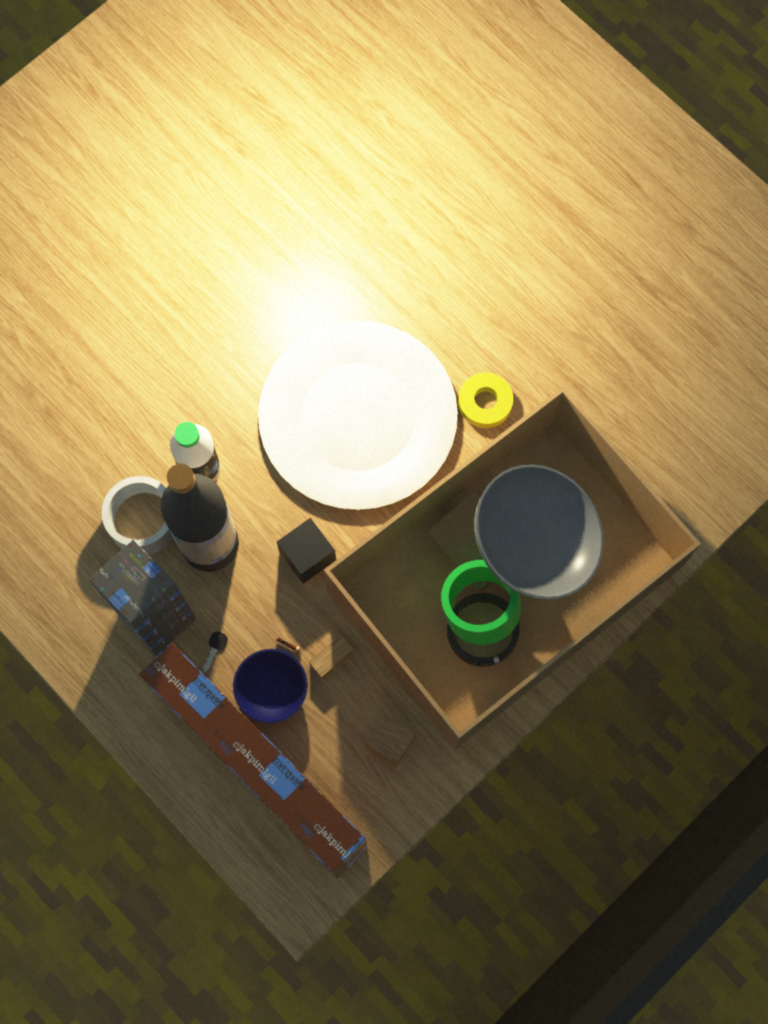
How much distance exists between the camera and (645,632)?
108.67 inches

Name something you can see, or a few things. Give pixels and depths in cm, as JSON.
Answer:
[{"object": "bottle", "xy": [199, 519], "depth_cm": 181.5}, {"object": "key", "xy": [215, 646], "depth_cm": 198.4}]

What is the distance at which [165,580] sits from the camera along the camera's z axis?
1.796 m

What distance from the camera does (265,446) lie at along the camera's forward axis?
80.42 inches

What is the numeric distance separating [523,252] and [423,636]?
0.553 m

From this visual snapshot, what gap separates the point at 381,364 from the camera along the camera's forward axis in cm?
208.4

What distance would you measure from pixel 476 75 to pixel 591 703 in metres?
1.110

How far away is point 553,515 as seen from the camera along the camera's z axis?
194.3 cm

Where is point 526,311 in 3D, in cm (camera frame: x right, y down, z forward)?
(19.3, -27.2, 211.0)

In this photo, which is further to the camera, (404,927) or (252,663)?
(404,927)

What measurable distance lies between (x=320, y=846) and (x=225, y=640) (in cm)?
35.3

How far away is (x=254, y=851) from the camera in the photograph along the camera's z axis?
1919 millimetres

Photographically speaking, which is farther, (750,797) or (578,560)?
(750,797)

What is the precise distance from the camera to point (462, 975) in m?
2.605

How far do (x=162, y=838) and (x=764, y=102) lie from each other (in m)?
1.801

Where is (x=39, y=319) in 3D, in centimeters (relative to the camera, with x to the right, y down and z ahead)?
(-46.6, -26.1, 210.8)

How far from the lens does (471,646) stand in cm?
198.4

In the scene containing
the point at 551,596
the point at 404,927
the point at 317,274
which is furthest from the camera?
the point at 404,927
